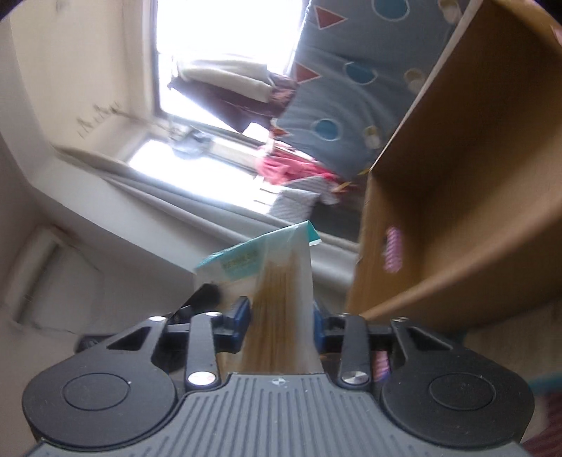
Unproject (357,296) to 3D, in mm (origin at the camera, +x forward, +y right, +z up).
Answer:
(299, 91, -67)

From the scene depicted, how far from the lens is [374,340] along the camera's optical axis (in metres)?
0.078

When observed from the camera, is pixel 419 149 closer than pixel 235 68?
Yes

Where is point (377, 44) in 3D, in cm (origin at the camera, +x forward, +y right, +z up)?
(113.6, 56.3, 113.8)

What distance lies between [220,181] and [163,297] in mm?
1133

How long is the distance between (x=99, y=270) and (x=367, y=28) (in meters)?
2.399

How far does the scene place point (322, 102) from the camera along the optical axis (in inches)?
62.94

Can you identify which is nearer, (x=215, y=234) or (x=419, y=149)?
(x=419, y=149)

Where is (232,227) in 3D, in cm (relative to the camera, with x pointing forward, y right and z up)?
(127.9, -24.0, 6.5)

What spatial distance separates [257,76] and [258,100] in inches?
5.41

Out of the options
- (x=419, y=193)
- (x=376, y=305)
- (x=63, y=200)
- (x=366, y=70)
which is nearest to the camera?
(x=376, y=305)

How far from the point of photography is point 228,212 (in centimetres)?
129.8

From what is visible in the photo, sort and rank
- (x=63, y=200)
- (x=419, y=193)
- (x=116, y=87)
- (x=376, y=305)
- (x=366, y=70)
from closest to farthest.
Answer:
1. (x=376, y=305)
2. (x=419, y=193)
3. (x=63, y=200)
4. (x=366, y=70)
5. (x=116, y=87)

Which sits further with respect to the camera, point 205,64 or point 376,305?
point 205,64

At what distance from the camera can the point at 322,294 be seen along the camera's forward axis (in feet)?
4.131

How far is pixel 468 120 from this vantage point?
0.253m

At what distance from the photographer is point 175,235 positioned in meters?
1.258

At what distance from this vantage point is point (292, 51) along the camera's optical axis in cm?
142.1

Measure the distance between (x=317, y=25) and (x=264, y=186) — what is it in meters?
1.345

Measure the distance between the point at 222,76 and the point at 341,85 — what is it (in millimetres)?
771

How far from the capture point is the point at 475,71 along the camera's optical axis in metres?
0.196

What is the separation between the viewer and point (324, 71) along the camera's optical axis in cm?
140.8

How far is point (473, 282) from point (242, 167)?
8.034 ft
